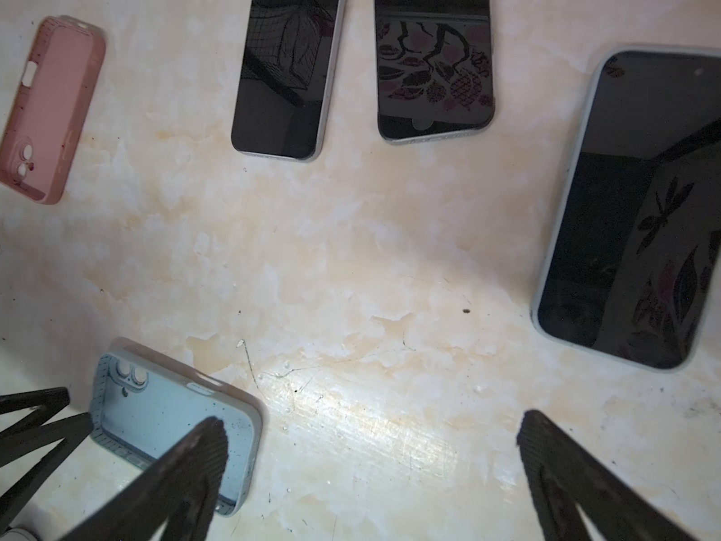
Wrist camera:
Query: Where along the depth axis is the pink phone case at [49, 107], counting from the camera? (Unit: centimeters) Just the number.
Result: 28.2
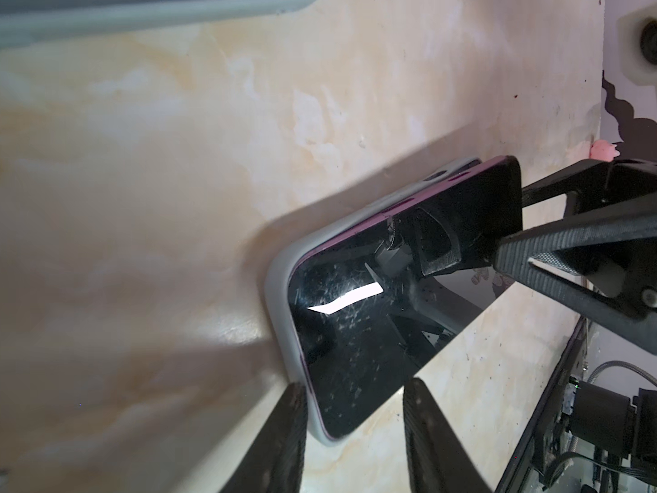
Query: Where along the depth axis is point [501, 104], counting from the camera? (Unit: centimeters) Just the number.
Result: 19.9
